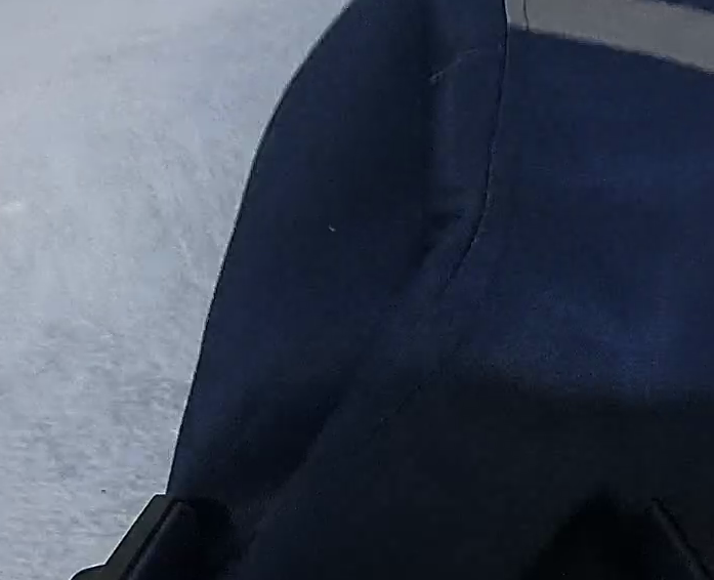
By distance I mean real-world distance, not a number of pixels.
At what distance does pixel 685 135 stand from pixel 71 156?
9.09 inches

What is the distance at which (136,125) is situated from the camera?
25.1 centimetres

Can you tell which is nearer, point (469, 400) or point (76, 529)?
point (469, 400)

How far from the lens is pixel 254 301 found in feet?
0.418

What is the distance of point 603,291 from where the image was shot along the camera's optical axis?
4.75 inches

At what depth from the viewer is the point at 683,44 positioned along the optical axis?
0.154m

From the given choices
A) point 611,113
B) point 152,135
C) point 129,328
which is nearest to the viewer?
point 611,113

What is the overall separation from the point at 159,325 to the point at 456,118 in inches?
4.31

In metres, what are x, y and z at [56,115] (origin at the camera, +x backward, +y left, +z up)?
(-0.266, 0.143, 0.083)

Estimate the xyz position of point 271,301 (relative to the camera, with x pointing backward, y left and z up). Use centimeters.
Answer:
(-12.6, 1.7, -0.2)

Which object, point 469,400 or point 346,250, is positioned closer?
point 469,400

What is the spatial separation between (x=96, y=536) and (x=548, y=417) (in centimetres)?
12.2

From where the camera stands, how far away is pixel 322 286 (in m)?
0.125

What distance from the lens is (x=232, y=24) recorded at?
0.295m

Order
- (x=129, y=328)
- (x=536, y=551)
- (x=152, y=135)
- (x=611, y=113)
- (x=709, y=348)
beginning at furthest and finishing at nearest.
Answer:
(x=152, y=135), (x=129, y=328), (x=611, y=113), (x=709, y=348), (x=536, y=551)

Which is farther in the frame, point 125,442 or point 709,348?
point 125,442

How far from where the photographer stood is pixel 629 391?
112 mm

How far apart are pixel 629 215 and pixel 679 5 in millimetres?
87

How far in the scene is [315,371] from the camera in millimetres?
114

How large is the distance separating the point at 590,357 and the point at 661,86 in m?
0.083

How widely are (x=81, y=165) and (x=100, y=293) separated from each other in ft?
0.239

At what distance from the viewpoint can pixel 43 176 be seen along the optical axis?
0.790 feet

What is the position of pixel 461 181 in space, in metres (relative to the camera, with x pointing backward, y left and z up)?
(-0.130, -0.022, 0.023)
